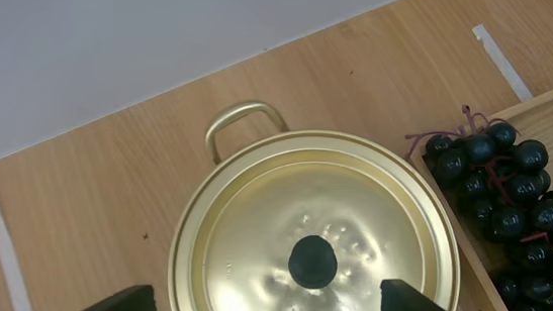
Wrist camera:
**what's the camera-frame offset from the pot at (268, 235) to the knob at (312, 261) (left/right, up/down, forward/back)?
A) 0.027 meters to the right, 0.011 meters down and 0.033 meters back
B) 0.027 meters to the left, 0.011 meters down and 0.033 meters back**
A

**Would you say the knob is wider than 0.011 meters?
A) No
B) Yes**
B

